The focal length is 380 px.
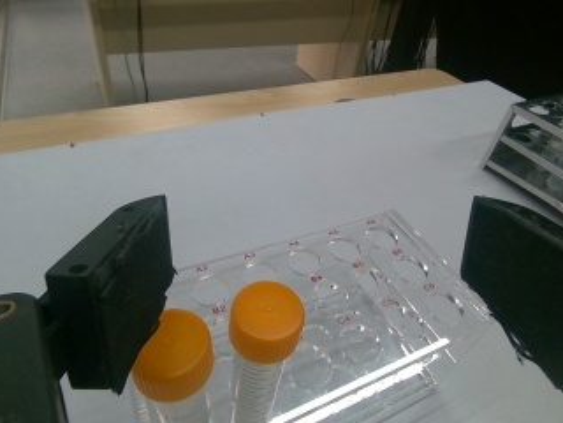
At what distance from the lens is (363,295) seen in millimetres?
177

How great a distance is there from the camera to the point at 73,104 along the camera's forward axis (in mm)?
1792

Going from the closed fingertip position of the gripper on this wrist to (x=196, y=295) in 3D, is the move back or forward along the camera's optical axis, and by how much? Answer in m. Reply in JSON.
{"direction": "forward", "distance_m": 0.055}

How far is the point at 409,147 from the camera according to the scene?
0.422 meters

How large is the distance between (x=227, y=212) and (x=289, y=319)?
215 millimetres

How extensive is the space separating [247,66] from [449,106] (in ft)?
6.525

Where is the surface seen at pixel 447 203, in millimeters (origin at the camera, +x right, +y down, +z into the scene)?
(153, -7, 353)

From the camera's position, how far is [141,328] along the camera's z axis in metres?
0.081

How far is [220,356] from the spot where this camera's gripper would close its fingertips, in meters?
0.072

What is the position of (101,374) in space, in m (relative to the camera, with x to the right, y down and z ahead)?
(-0.033, 0.030, 0.069)

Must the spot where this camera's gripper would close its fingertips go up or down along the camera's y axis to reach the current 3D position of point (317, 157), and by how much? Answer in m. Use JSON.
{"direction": "up", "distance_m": 0.056}

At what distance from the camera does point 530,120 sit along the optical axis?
0.348m

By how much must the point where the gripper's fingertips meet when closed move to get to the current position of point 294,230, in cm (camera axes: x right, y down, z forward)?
(0.2, 1.3, 19.3)

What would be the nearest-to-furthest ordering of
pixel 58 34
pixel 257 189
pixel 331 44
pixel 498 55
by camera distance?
pixel 257 189 < pixel 498 55 < pixel 331 44 < pixel 58 34

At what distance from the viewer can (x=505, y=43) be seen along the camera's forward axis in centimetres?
119.7

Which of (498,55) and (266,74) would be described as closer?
(498,55)

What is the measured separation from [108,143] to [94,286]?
0.337 meters

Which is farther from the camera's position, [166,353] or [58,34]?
[58,34]

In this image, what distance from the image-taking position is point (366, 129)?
17.37 inches

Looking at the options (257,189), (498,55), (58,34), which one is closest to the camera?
(257,189)

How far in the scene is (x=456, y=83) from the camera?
632 mm

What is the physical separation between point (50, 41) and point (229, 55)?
44.16 inches

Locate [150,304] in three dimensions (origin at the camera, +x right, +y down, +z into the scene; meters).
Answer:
(-0.029, 0.020, 0.084)

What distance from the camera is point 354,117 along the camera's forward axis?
46.1cm

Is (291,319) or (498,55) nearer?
(291,319)

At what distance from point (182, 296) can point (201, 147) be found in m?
0.237

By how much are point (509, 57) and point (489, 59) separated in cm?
7.6
